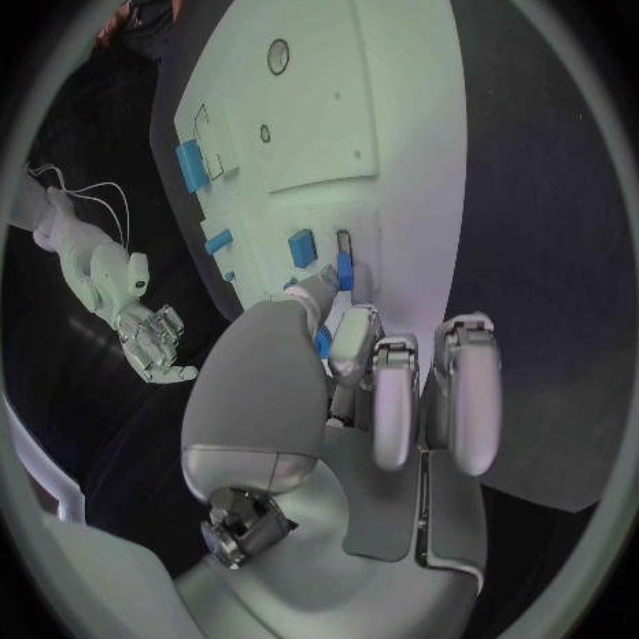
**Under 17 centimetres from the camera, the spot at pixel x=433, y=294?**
Yes.

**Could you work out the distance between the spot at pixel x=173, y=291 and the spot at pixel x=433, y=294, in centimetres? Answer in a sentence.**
The straight-line distance between the spot at pixel x=173, y=291 and the spot at pixel x=433, y=294 is 93.8 centimetres.

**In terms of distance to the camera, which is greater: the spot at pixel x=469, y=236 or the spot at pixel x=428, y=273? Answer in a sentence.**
When the spot at pixel x=469, y=236 and the spot at pixel x=428, y=273 are compared by camera distance, the farther is the spot at pixel x=428, y=273.

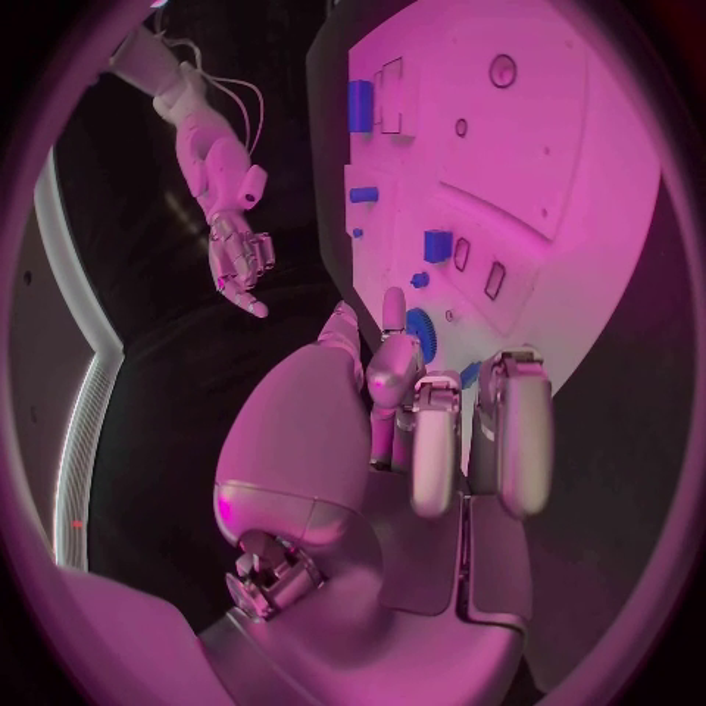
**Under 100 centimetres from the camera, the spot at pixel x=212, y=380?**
Yes.

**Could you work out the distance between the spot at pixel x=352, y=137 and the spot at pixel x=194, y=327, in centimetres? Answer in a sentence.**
The straight-line distance between the spot at pixel x=352, y=137 and the spot at pixel x=194, y=327 is 104.1 centimetres.

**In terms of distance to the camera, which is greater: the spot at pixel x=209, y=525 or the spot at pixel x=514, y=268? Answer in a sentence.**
When the spot at pixel x=209, y=525 and the spot at pixel x=514, y=268 are compared by camera distance, the farther is the spot at pixel x=209, y=525.

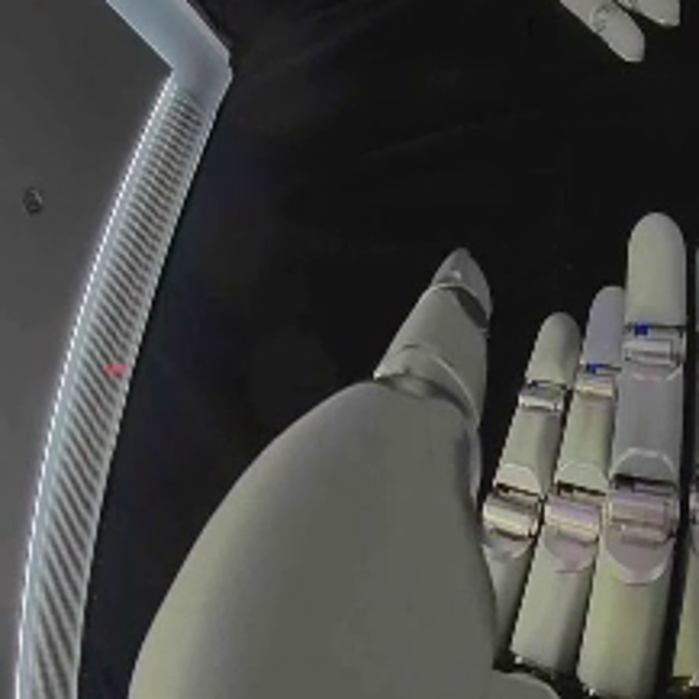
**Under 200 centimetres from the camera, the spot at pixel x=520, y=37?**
Yes.

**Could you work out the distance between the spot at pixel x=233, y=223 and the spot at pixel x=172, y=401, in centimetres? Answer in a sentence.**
The straight-line distance between the spot at pixel x=233, y=223 and the spot at pixel x=172, y=401 is 38.5 centimetres.

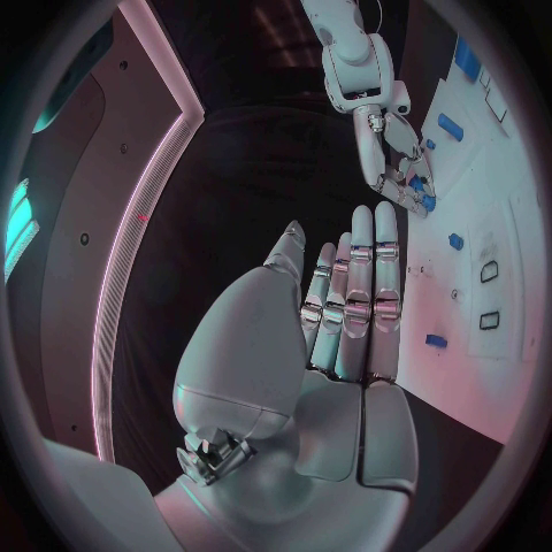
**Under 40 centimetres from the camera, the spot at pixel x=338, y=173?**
No.

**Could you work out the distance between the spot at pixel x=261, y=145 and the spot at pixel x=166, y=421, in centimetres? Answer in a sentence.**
The straight-line distance between the spot at pixel x=261, y=145 and the spot at pixel x=166, y=421 is 138.5 centimetres.

